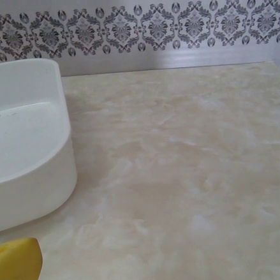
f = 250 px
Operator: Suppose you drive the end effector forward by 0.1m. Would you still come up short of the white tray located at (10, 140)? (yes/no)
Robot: yes
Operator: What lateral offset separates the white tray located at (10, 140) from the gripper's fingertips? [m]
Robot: My estimate is 0.188m to the left.
